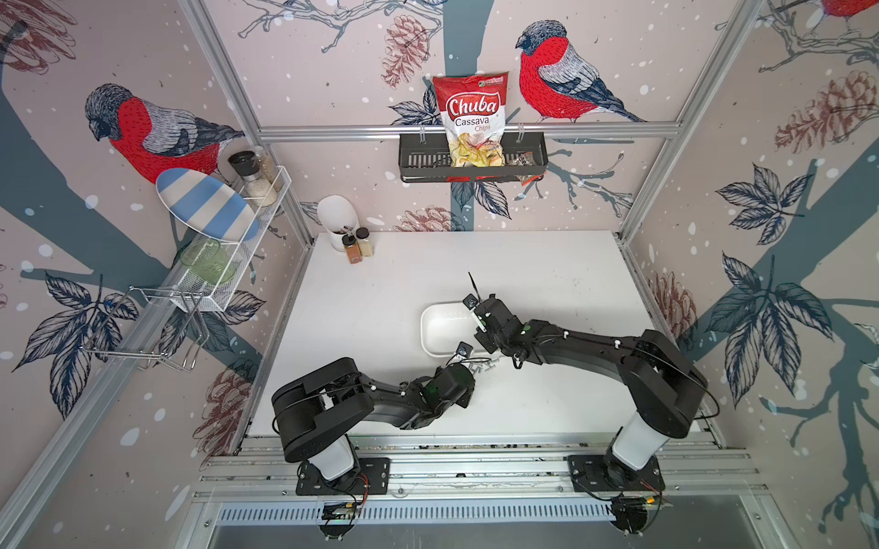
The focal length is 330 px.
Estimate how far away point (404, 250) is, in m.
1.210
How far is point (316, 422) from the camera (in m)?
0.450
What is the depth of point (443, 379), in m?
0.688
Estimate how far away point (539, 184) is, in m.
1.147
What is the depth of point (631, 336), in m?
0.516
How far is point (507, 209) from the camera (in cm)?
122.2
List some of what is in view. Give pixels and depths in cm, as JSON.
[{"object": "brown spice bottle", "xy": [354, 255], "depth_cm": 112.9}, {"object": "yellow spice bottle", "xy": [364, 240], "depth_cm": 112.1}, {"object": "white utensil holder cup", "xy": [337, 214], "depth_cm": 112.9}]
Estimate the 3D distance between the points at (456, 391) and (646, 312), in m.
0.693
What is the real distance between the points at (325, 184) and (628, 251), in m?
1.119
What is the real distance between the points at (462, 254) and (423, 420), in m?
0.659
